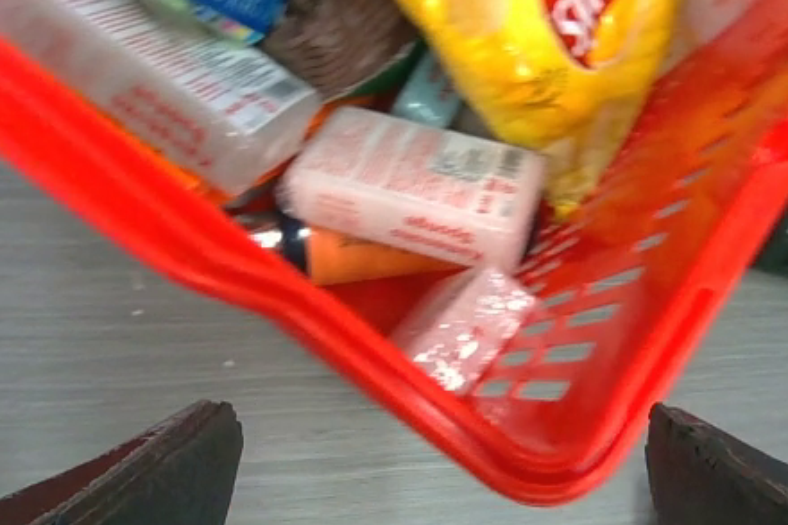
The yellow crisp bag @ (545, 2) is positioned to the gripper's right.
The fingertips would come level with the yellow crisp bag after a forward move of 231 mm.
